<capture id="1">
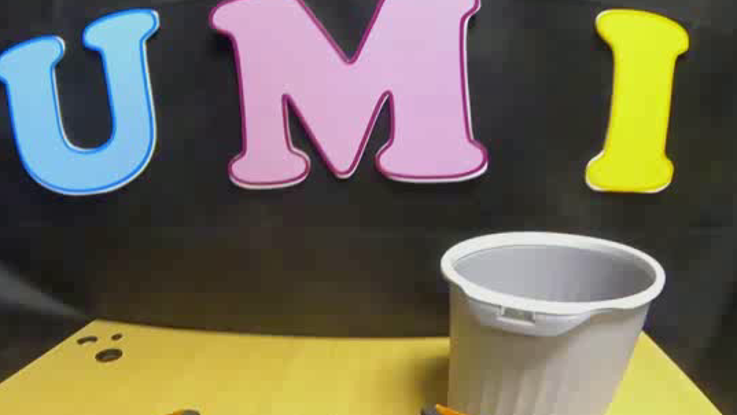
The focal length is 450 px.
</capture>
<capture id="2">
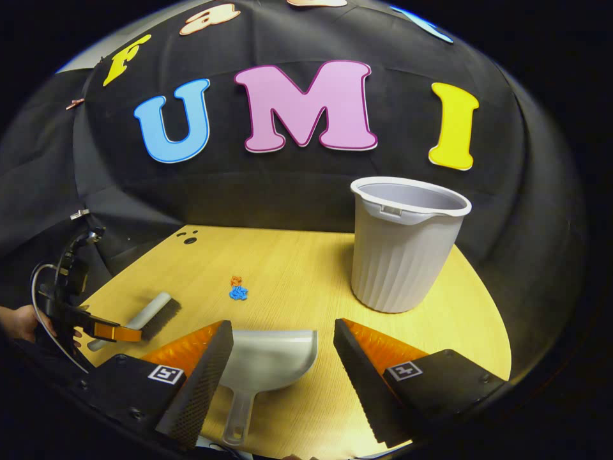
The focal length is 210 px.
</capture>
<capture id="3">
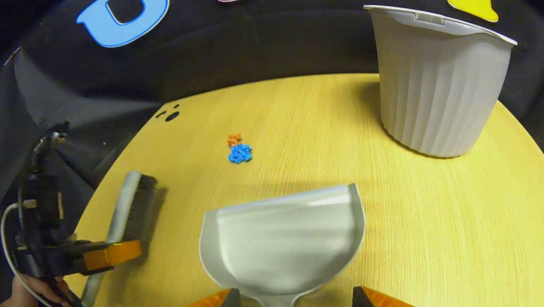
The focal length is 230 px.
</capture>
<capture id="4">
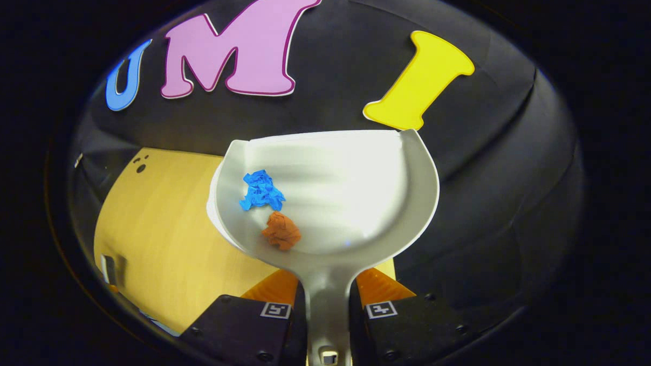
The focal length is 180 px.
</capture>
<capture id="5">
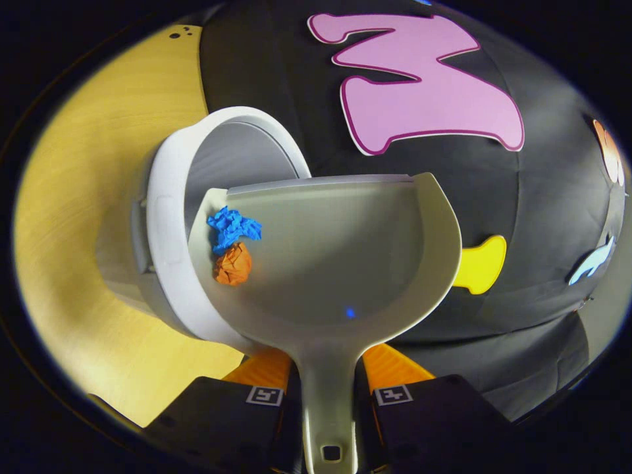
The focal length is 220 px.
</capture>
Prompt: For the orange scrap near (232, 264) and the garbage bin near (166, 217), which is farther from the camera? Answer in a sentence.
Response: The farther one is the orange scrap.

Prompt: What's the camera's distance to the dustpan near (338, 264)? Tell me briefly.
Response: Somewhere near 15.7 cm.

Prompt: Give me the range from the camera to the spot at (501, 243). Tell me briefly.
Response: 24.7 cm, roughly.

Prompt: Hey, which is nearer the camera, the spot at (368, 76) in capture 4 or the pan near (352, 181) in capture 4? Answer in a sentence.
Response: The pan near (352, 181) in capture 4 is nearer.

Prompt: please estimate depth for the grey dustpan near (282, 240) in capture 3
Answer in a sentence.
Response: It's 24.7 cm away.

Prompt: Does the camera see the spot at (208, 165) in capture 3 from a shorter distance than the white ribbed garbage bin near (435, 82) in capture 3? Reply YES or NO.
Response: NO.

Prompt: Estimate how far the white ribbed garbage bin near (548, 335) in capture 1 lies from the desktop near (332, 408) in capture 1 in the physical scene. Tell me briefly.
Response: ~34.3 cm

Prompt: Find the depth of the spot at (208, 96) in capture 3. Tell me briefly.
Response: About 66.8 cm from the camera.

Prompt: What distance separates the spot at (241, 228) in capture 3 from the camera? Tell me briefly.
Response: Around 27.5 cm.

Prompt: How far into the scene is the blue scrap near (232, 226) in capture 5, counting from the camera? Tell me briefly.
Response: Roughly 16.3 cm from the viewpoint.

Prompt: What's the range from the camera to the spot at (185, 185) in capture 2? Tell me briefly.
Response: 59.7 cm or so.

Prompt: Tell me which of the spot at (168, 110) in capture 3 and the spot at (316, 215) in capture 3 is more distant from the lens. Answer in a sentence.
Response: I'd go with the spot at (168, 110) in capture 3.

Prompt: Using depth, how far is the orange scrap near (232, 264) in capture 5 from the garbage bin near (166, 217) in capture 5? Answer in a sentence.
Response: It comes to 9.7 cm.

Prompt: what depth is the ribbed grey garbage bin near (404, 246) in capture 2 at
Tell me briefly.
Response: Looks like 27.1 cm.

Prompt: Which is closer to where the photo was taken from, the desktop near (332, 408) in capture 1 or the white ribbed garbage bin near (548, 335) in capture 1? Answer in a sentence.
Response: The white ribbed garbage bin is closer to the camera.

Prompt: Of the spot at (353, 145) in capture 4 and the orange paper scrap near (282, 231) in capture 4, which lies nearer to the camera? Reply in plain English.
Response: The orange paper scrap near (282, 231) in capture 4, by the look of it.

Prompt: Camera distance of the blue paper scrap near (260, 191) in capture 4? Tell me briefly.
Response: Somewhere near 16.6 cm.

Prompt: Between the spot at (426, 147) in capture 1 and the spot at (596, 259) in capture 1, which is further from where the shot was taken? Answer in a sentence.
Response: That's the spot at (426, 147) in capture 1.

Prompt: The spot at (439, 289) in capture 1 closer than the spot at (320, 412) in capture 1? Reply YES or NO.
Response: NO.

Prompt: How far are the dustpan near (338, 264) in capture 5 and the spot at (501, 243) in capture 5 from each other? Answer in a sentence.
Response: I'd say 30.2 cm.

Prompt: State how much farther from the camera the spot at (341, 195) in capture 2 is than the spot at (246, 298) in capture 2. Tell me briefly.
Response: Something like 16.4 cm.

